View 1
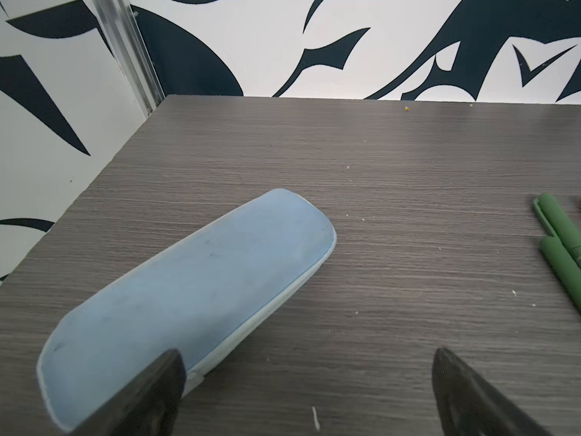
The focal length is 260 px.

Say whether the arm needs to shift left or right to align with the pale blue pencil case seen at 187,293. left
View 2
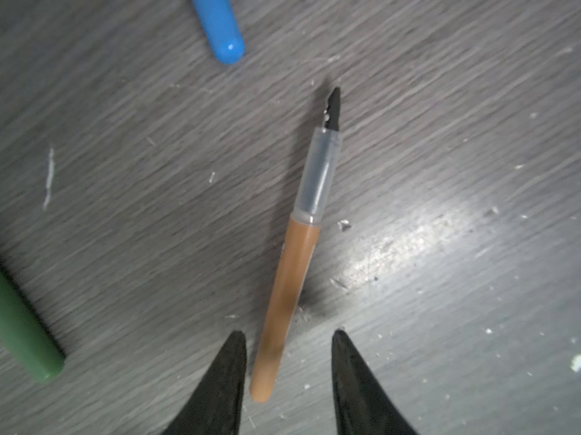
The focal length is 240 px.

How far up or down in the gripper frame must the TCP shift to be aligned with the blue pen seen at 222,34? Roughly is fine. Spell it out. up: ten centimetres
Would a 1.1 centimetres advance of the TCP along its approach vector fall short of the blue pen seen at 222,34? yes
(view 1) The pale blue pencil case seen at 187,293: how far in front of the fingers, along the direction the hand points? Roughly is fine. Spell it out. five centimetres
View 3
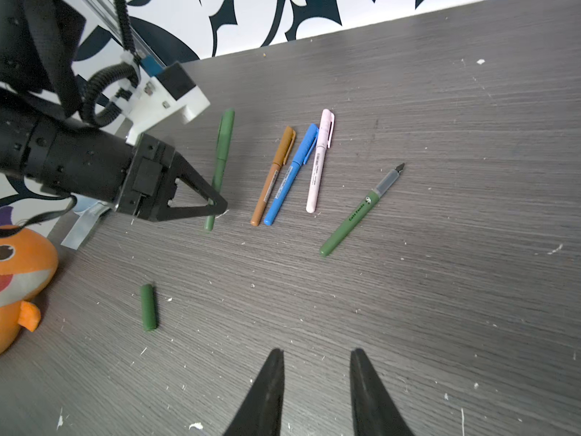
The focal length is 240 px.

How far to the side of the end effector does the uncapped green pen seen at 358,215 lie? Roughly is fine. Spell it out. right: four centimetres
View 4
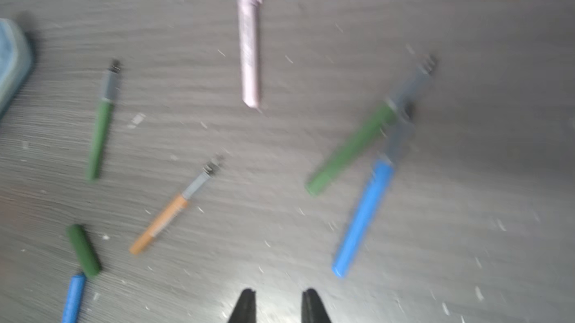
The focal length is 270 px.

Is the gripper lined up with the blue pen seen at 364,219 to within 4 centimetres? no
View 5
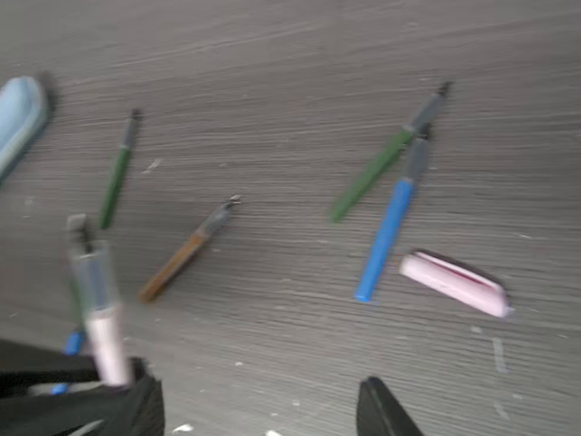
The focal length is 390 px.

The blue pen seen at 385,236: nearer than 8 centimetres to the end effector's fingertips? no
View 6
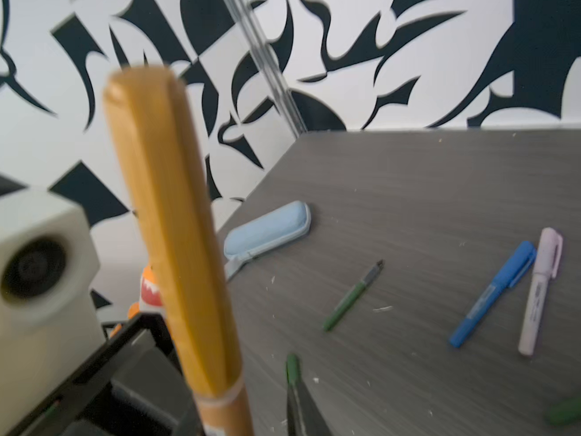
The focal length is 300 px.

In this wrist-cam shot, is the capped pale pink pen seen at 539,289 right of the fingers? yes
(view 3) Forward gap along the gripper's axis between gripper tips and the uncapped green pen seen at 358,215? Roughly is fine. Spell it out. sixteen centimetres
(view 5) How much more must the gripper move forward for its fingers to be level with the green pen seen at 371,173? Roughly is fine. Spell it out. nineteen centimetres
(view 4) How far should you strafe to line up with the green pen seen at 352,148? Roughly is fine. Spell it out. right: five centimetres
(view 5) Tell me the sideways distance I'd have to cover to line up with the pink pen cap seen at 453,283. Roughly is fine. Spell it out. right: eleven centimetres
